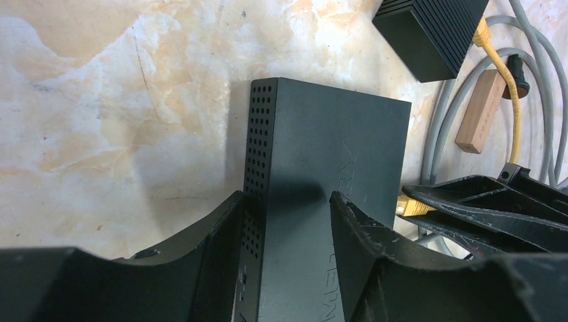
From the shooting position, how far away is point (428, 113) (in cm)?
23.4

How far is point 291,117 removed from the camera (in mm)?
133

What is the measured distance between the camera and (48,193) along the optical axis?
0.11 metres

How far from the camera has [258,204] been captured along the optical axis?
138 mm

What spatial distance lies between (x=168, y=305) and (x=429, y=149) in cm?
23.4

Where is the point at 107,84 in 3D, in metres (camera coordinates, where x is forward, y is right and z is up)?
(0.114, -0.069, 0.030)

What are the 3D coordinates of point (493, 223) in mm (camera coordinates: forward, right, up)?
(190, 140, -42)

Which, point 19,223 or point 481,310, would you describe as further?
point 19,223

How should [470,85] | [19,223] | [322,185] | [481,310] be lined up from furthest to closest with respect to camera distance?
1. [470,85]
2. [322,185]
3. [19,223]
4. [481,310]

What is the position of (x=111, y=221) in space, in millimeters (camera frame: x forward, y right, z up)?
(122, -73, -25)

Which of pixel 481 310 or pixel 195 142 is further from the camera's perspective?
pixel 195 142

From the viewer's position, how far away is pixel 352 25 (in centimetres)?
17.5

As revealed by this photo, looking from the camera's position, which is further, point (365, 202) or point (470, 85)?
point (470, 85)

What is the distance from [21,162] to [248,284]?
0.344ft

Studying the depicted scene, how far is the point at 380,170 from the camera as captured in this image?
17.2 cm

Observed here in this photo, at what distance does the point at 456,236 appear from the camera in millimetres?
202

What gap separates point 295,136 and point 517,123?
29.5 centimetres

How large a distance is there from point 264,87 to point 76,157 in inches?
3.22

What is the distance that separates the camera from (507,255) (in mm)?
35

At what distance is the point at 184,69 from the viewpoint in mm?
128

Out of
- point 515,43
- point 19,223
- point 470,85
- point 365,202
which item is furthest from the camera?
point 515,43

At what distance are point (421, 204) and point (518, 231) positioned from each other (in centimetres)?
6.0

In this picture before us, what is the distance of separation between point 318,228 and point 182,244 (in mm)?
85
